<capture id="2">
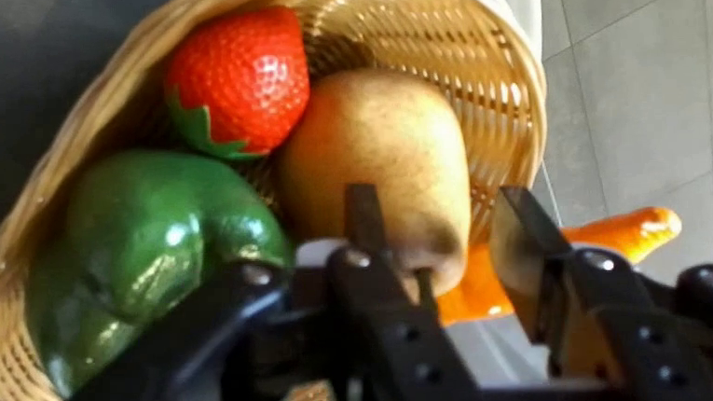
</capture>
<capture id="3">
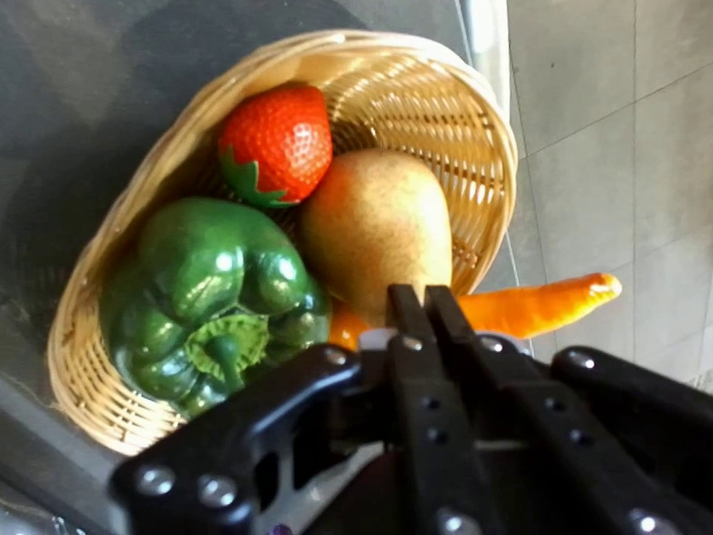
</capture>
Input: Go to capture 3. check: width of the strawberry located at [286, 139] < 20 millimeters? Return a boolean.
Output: false
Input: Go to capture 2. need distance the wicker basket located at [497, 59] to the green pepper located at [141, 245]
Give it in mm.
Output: 116
